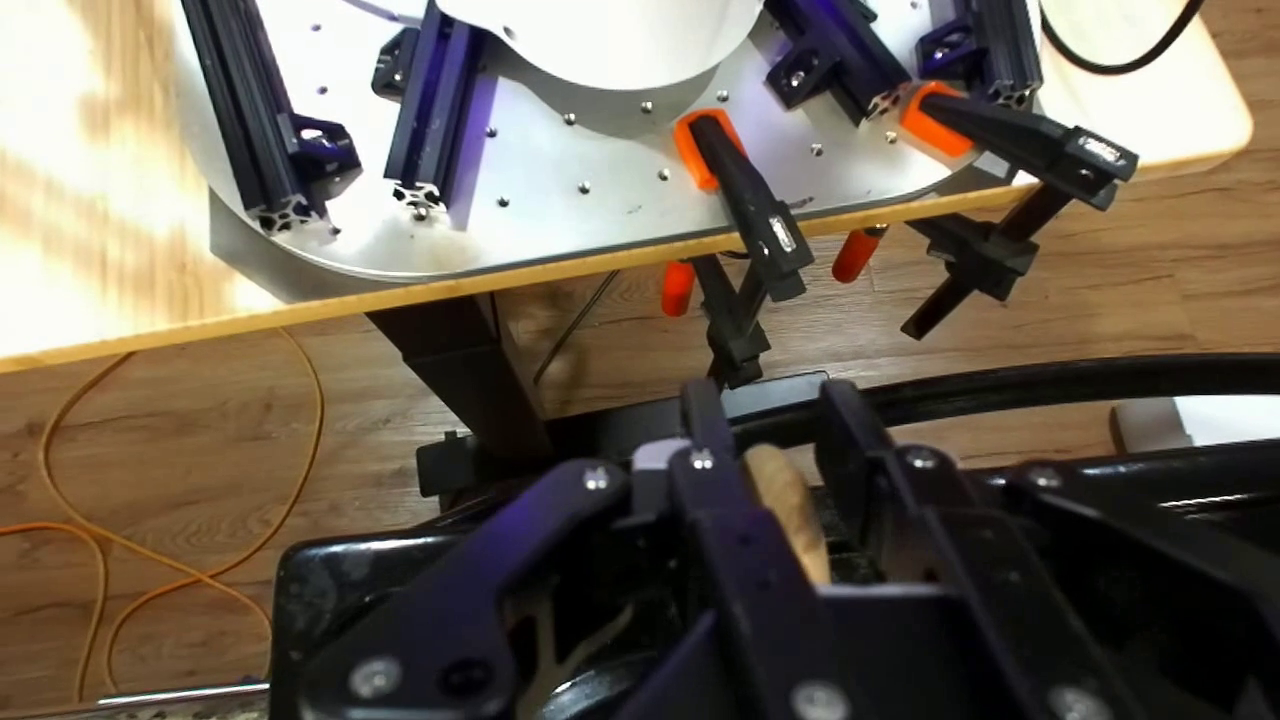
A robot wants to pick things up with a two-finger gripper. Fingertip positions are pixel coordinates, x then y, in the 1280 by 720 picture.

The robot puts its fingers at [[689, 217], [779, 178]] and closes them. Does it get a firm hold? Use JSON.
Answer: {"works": true}

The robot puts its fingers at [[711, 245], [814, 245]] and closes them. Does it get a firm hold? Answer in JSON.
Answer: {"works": true}

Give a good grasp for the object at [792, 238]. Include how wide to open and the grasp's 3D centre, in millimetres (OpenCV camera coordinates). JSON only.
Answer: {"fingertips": [[695, 229], [786, 191]], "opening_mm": 50, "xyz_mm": [46, -72, 349]}

